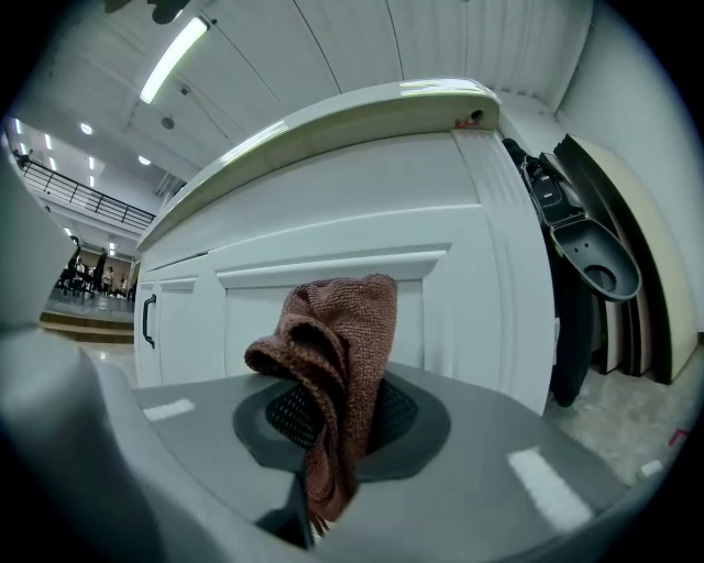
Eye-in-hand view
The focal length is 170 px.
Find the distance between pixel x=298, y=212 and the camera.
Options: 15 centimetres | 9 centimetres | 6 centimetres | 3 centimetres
15 centimetres
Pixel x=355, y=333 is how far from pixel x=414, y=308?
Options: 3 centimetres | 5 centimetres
5 centimetres
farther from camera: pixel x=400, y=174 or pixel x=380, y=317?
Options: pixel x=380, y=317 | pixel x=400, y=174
pixel x=400, y=174
